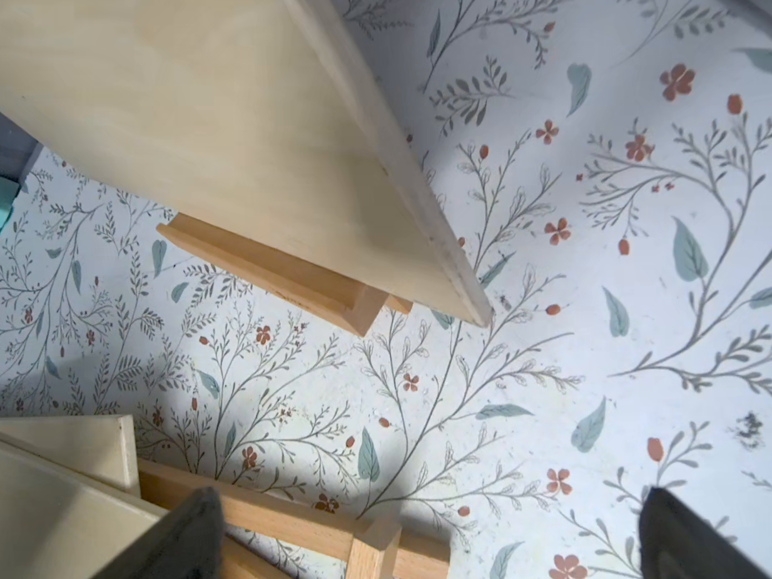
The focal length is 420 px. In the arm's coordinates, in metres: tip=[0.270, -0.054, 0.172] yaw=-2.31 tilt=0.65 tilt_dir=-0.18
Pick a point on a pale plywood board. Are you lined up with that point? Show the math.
Pale plywood board: pixel (147, 29)
Spot straight below the gripper: (544, 390)
Error right in the picture ≈ -0.062 m
Error up in the picture ≈ 0.104 m
Picture right, in the arm's axes = (cos(yaw), sin(yaw)) = (cos(-2.31), sin(-2.31)) = (-0.674, -0.739)
Picture up, in the arm's axes = (-sin(yaw), cos(yaw)) = (0.739, -0.674)
Move = error right · picture right + error up · picture up = -0.062 · (-0.674, -0.739) + 0.104 · (0.739, -0.674) = (0.119, -0.024) m
New position = tip + move = (0.270, -0.054) + (0.119, -0.024) = (0.389, -0.078) m
Length of the move = √(0.119² + (-0.024)²) = 0.121 m
Lined up (within 0.02 m)? 0.121 ≥ 0.02, so no
